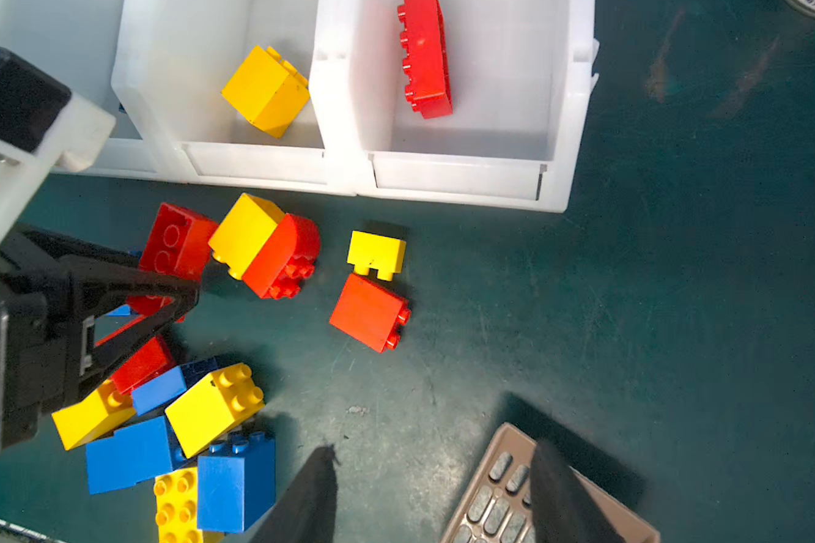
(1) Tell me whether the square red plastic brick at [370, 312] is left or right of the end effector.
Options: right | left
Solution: left
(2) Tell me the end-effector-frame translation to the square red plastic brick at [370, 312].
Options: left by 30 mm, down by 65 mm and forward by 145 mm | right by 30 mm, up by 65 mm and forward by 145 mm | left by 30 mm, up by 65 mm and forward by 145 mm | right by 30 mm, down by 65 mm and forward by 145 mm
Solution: left by 30 mm, down by 65 mm and forward by 145 mm
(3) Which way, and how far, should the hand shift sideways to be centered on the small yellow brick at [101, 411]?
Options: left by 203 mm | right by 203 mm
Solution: left by 203 mm
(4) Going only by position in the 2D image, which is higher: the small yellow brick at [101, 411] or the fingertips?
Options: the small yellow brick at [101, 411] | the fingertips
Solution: the small yellow brick at [101, 411]
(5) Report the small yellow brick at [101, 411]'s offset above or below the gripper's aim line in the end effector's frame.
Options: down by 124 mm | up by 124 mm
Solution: down by 124 mm
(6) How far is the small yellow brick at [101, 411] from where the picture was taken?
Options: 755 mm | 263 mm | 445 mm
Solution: 263 mm
